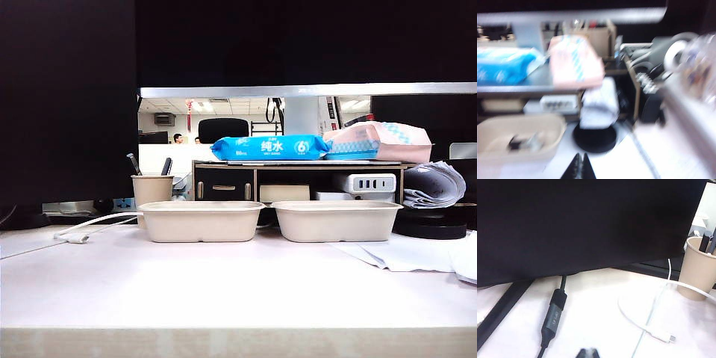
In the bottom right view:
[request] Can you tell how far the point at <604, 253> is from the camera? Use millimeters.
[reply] Around 371 mm
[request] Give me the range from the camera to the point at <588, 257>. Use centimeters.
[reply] Around 36 cm
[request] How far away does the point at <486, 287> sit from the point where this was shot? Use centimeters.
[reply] Around 38 cm
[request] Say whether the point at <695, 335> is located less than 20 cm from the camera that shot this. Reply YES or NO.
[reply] NO
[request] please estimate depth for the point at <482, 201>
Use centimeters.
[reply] Around 26 cm
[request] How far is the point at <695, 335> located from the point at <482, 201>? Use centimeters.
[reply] Around 32 cm
